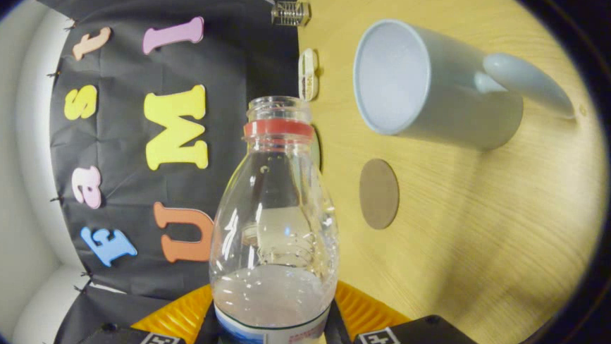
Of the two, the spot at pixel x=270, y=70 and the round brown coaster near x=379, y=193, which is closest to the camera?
The round brown coaster near x=379, y=193.
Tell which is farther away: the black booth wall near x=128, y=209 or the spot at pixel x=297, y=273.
The black booth wall near x=128, y=209.
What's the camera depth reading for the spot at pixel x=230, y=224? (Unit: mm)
88 millimetres.
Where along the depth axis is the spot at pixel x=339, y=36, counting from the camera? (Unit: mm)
410 millimetres.
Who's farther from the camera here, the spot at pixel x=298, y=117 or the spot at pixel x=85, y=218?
The spot at pixel x=85, y=218.
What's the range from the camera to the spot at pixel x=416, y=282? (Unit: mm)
214 millimetres.
